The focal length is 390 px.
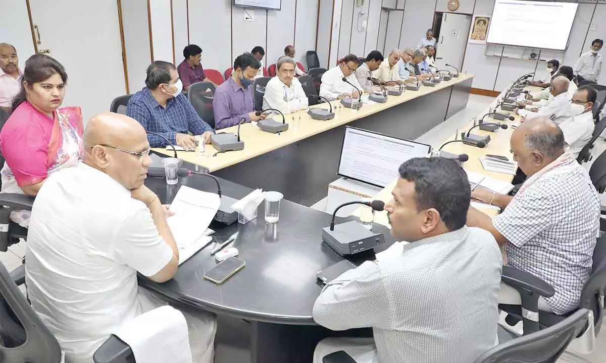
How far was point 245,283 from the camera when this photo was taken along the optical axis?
124 cm

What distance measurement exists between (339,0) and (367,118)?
4501mm

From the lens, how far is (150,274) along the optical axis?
1.16 metres

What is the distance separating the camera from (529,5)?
8766 mm

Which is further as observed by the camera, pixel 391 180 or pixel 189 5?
pixel 189 5

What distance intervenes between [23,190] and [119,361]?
3.91 ft

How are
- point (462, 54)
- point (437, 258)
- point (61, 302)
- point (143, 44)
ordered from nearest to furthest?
point (437, 258) < point (61, 302) < point (143, 44) < point (462, 54)

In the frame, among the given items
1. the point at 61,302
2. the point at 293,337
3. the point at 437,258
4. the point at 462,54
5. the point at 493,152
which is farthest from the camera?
the point at 462,54

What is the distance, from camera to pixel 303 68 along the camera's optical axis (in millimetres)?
7441

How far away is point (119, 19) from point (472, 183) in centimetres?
436

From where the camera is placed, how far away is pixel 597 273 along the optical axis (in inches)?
55.7

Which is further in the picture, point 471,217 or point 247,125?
point 247,125

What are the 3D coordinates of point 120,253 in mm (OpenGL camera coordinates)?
(-518, -206, -1104)

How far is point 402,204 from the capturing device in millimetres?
1043

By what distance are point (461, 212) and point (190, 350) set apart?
94cm

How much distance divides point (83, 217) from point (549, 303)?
5.64 feet

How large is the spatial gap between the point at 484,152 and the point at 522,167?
1.33 metres

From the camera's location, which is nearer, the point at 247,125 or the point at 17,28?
the point at 247,125

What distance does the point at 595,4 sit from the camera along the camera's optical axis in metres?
8.10

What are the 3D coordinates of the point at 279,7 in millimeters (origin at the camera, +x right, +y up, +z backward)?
(-402, 2977, -6648)

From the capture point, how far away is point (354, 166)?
2.52m

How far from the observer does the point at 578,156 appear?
3648 millimetres

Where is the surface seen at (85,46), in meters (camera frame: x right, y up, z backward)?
(-2.46, 1.53, -4.38)
